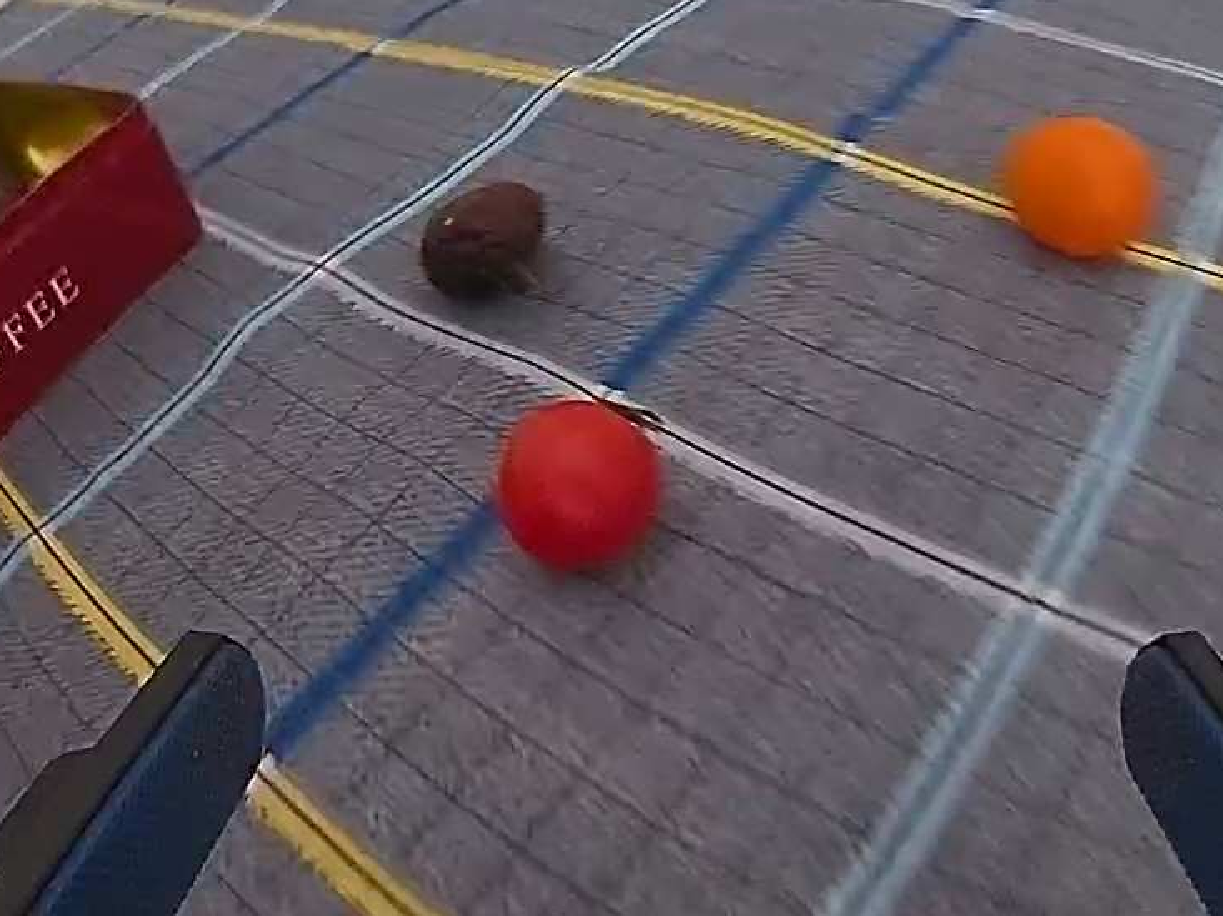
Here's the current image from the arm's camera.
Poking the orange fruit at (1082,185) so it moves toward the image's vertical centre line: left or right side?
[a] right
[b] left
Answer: a
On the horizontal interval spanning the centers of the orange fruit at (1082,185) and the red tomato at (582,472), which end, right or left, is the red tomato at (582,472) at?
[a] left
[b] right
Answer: a
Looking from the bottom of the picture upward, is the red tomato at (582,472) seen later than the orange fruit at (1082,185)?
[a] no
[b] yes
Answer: a
